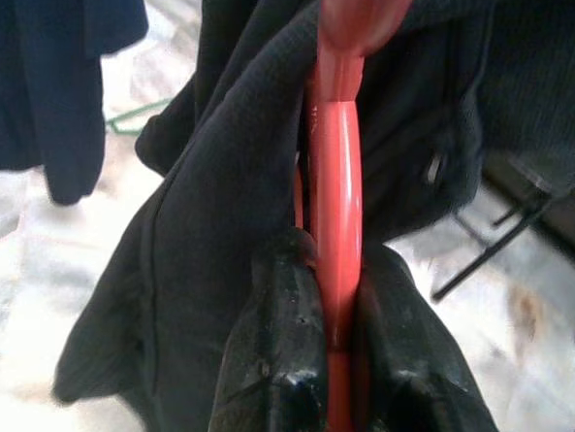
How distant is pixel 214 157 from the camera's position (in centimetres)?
10.2

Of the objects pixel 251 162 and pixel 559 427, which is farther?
pixel 559 427

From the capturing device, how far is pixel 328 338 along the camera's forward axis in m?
0.072

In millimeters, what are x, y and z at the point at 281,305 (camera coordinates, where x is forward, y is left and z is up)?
(64, 1, -15)

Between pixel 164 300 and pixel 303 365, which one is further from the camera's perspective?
pixel 164 300

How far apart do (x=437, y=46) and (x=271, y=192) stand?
54 mm

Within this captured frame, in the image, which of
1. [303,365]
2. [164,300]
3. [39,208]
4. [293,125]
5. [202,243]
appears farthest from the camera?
[39,208]

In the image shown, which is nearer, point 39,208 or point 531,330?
point 39,208

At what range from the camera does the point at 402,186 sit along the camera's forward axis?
0.121 m

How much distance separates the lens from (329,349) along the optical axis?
7.1 cm

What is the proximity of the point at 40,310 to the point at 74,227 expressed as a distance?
7.15 inches

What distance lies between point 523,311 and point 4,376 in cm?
121.9

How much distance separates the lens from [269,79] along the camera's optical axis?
0.085m

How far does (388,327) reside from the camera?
6.2 centimetres

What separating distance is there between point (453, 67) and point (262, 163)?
0.052 m

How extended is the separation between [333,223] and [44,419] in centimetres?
77.1

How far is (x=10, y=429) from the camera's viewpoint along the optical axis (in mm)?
621

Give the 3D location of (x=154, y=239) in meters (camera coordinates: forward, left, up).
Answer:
(0.134, 0.045, -0.008)

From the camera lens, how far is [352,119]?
0.233ft

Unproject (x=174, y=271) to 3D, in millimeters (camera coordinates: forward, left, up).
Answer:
(130, 37, -18)

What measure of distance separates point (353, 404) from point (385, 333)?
0.017 m

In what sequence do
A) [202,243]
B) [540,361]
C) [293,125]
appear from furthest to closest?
1. [540,361]
2. [202,243]
3. [293,125]

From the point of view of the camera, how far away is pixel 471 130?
0.339 feet
